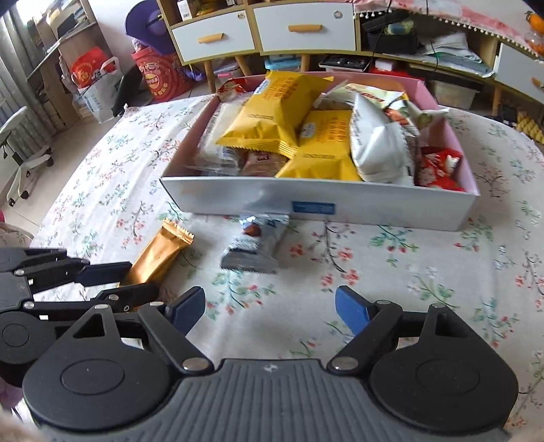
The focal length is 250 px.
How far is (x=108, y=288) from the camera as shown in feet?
0.661

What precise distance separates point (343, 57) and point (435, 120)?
84.8 centimetres

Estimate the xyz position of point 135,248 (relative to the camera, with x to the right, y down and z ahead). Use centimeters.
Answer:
(-13.2, 1.7, 22.5)

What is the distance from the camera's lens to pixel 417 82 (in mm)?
232

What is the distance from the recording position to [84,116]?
1366 mm

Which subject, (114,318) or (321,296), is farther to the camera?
(321,296)

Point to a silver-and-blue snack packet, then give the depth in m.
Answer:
(255, 245), 0.167 m

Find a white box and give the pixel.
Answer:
(319, 203)

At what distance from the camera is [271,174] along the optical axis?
21.5 centimetres

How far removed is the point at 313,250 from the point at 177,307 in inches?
4.39

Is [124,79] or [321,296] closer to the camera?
[321,296]

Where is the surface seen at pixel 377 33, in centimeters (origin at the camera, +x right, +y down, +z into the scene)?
(37.3, -68.4, 61.5)

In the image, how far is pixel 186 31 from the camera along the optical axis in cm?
78.2

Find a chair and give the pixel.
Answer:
[20, 159]

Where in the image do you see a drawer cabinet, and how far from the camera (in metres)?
(262,30), 0.736 metres

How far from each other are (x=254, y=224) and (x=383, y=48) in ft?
2.950

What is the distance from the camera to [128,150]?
1.118 ft

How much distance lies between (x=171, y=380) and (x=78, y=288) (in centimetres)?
24.8

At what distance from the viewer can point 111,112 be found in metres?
1.270

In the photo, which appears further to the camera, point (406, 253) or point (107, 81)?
point (107, 81)

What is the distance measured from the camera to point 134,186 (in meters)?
0.282
